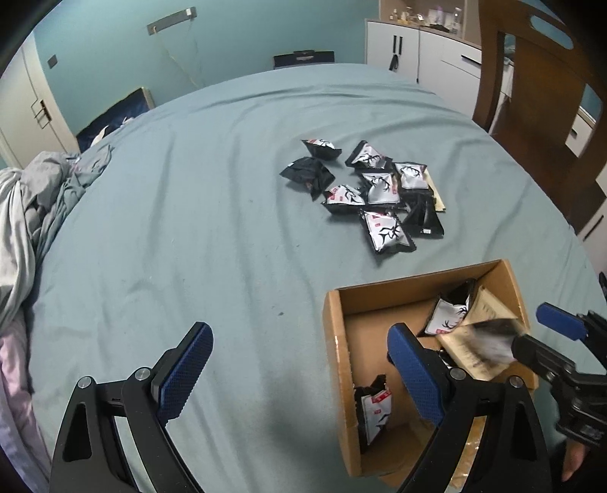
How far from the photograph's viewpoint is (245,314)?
0.22 m

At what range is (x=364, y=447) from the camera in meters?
0.13

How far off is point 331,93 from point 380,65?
133.3 centimetres

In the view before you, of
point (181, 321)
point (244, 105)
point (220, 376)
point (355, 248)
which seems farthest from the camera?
point (244, 105)

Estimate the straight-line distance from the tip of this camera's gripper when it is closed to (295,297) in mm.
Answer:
100

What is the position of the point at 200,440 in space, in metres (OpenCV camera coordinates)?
(-0.095, 0.173, 0.157)

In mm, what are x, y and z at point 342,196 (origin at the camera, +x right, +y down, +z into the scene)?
(47, -71, 259)

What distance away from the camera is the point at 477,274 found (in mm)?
175

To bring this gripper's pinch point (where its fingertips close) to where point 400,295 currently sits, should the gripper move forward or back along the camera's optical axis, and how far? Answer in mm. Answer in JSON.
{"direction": "forward", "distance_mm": 57}

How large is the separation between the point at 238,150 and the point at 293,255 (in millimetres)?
239

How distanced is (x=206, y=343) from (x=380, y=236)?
0.19 m

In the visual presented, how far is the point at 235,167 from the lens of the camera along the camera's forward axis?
1.123 ft

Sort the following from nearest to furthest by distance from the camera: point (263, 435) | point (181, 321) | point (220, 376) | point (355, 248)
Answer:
1. point (263, 435)
2. point (220, 376)
3. point (181, 321)
4. point (355, 248)

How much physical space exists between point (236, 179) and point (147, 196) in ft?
0.55

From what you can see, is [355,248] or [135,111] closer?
[355,248]

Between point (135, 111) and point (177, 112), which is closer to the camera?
point (177, 112)

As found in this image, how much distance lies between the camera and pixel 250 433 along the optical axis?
164mm

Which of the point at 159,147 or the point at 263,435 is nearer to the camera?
the point at 263,435

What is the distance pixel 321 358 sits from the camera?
7.81 inches

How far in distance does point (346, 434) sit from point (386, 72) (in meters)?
0.99

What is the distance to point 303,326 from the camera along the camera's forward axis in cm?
21.5

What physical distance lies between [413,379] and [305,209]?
23.9 centimetres

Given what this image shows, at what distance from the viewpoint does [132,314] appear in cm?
22.3

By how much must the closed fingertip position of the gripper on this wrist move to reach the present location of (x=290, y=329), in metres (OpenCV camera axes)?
(-0.009, 0.032, 0.083)

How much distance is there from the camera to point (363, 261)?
0.25m

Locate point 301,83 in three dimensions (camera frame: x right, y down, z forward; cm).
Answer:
(0.0, -50.0, 53.3)

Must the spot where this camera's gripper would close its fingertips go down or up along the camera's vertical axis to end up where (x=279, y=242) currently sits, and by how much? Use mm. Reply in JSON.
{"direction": "up", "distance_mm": 53}
